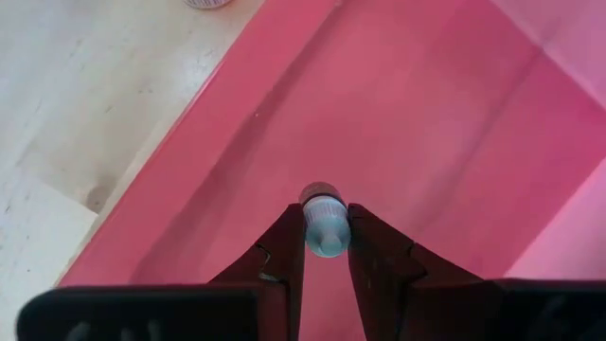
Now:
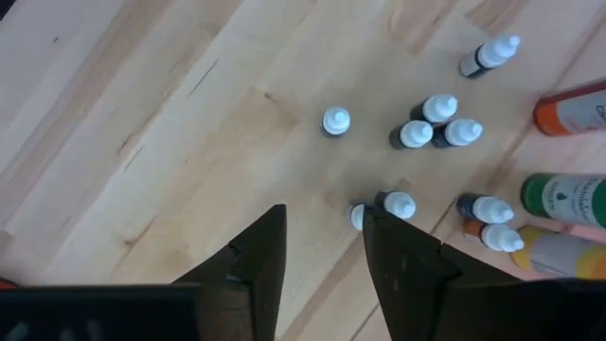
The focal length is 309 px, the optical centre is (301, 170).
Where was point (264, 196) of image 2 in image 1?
out of view
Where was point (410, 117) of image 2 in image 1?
out of view
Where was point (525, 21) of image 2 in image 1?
out of view
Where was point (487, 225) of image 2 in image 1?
out of view
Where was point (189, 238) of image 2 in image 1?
out of view
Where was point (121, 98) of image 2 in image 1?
out of view
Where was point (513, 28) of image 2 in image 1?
out of view
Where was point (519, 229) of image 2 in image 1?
out of view
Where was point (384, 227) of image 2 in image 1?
on the gripper
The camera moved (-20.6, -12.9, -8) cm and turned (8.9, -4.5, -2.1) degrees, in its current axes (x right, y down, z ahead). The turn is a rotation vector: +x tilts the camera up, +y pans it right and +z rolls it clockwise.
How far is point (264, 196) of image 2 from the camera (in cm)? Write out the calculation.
In image 1: out of view, so can't triangulate
Depth ~ 23.6 cm
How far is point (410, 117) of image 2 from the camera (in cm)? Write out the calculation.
In image 1: out of view, so can't triangulate
Depth ~ 23.5 cm
